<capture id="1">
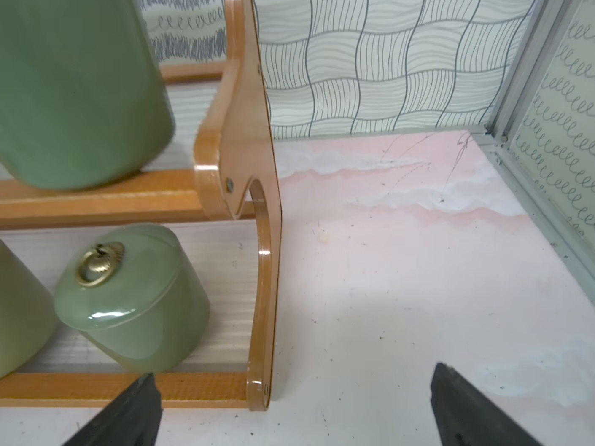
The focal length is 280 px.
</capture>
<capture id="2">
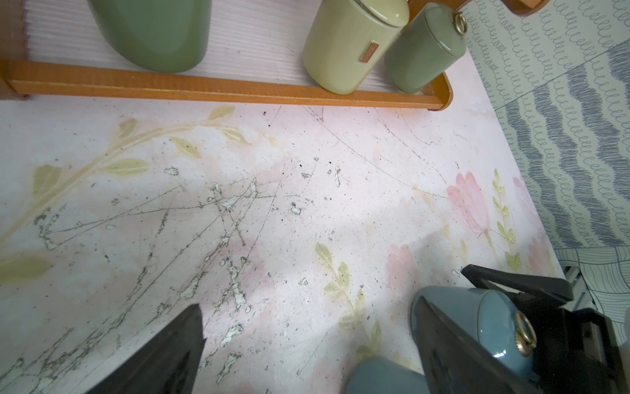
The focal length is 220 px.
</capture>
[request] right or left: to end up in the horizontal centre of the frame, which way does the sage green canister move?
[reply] right
